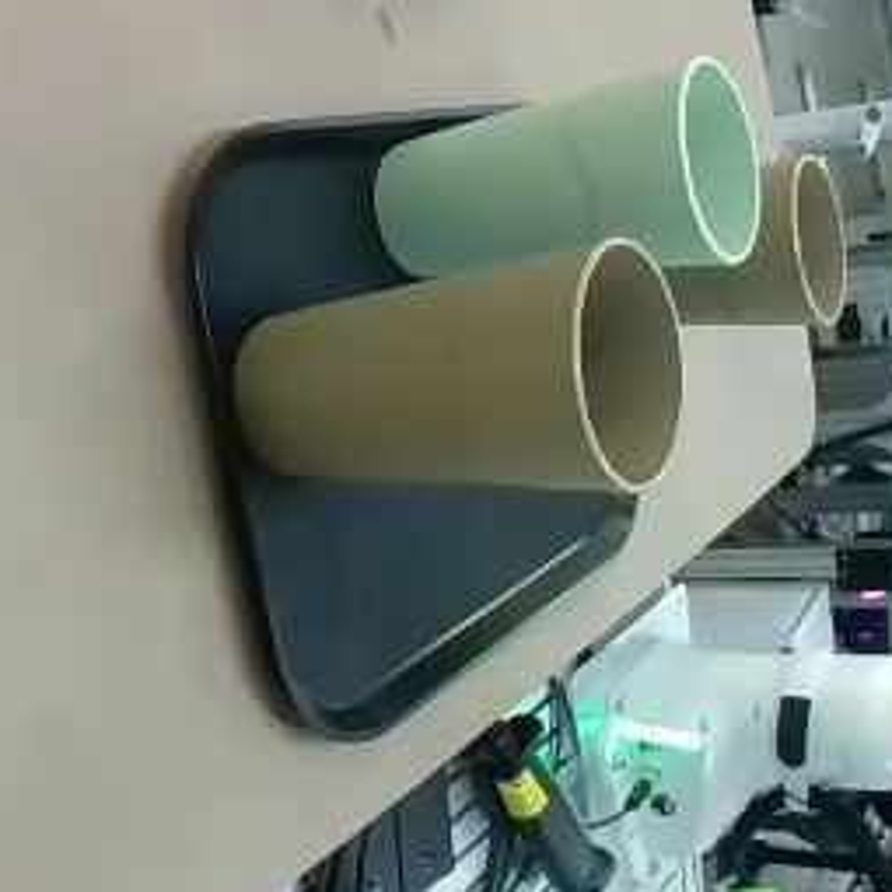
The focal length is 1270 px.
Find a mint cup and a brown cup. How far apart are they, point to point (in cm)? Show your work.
Mint cup: pixel (648, 162), depth ≈ 47.2 cm
Brown cup: pixel (529, 372), depth ≈ 39.9 cm
Offset across the image ≈ 10.8 cm
Depth offset = 47.2 - 39.9 = 7.3 cm
Total distance = sqrt(offset across the image^2 + depth offset^2) = sqrt(10.8^2 + 7.3^2) = 13.0 cm
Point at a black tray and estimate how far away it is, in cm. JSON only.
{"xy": [383, 582], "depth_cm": 57.2}
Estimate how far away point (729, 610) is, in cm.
240.6
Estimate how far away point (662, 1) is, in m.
0.858
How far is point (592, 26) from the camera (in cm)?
76.3
